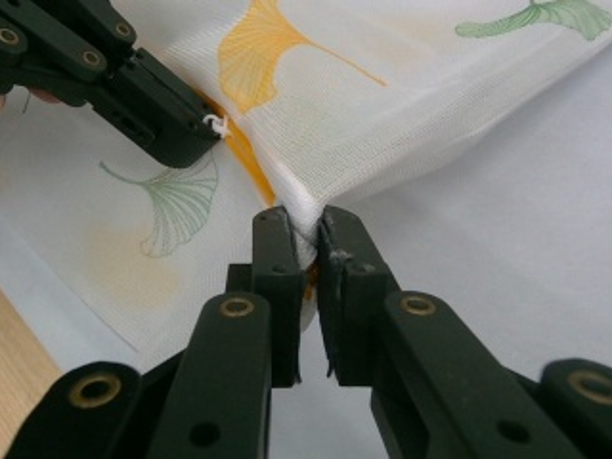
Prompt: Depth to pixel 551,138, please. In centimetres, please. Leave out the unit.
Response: 17.3

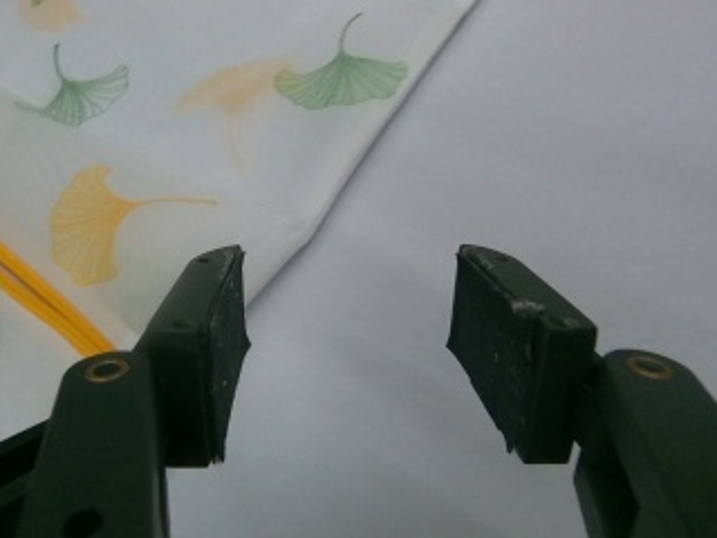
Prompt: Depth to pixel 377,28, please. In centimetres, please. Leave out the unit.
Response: 21.5

